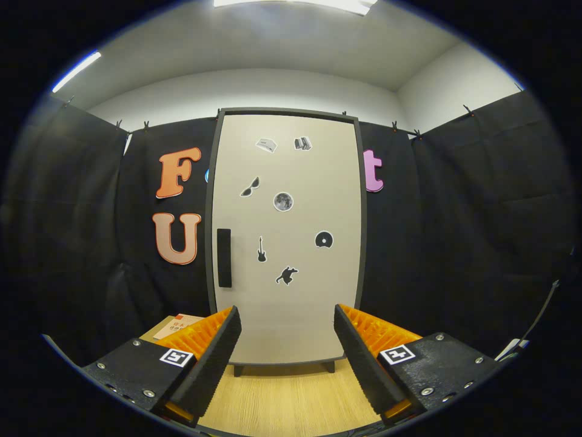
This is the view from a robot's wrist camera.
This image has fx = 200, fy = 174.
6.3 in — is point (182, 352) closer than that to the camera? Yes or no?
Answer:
Yes
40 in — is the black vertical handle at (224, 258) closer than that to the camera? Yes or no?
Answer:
Yes
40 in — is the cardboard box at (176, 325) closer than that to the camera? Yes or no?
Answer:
Yes
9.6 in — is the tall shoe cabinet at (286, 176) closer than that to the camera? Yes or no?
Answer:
No
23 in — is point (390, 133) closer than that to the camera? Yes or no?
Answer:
No
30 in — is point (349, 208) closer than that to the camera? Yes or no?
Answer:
Yes
